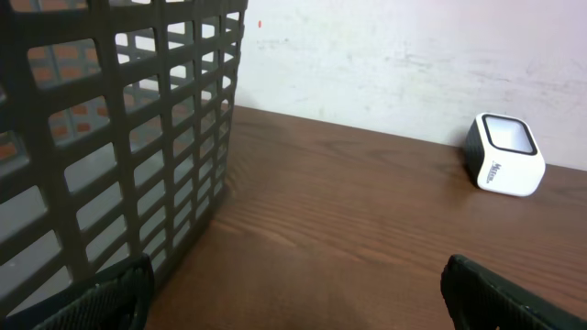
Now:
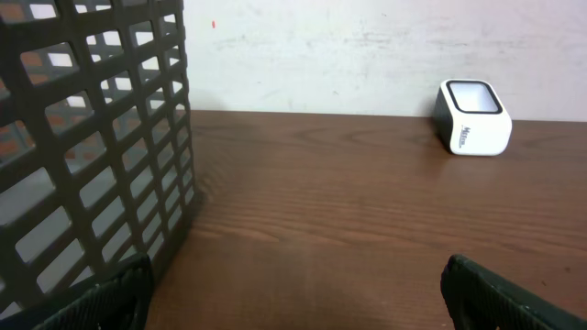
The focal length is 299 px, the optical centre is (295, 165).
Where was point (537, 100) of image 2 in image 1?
[574, 147]
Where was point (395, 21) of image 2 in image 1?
[440, 47]
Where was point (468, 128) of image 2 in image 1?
[498, 165]
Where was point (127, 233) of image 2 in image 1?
[162, 216]
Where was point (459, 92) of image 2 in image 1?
[494, 127]
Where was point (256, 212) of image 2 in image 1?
[277, 214]
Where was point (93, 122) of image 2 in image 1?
[157, 105]
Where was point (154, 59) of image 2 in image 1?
[214, 52]
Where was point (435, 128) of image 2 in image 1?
[463, 159]
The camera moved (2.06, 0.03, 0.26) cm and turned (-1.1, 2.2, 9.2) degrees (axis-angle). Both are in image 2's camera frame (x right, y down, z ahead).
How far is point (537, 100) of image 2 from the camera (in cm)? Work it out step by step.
Match in image 1: (574, 147)
Lens distortion: small
Without the rotation = (574, 147) rotated by (1.1, -2.2, -9.2) degrees = (547, 100)
Shift in x = 547 − 537 = 10 px
Pixels from centre = 547 − 295 = 252 px
Depth = (focal length × move right − pixels from centre × move ahead) / shift = (299 × 2.06 − 252 × 0.26) / 10 = (615.94 − 65.52) / 10 = 550.42 / 10 = 55.0 cm
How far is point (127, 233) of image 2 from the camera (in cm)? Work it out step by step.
Match in image 1: (162, 216)
Lens distortion: small
Without the rotation = (162, 216) rotated by (1.1, -2.2, -9.2) degrees = (158, 233)
Shift in x = 158 − 127 = 31 px
Pixels from centre = 158 − 295 = -137 px
Depth = (focal length × move right − pixels from centre × move ahead) / shift = (299 × 2.06 − (-137) × 0.26) / 31 = (615.94 − (-35.62)) / 31 = 651.56 / 31 = 21.0 cm
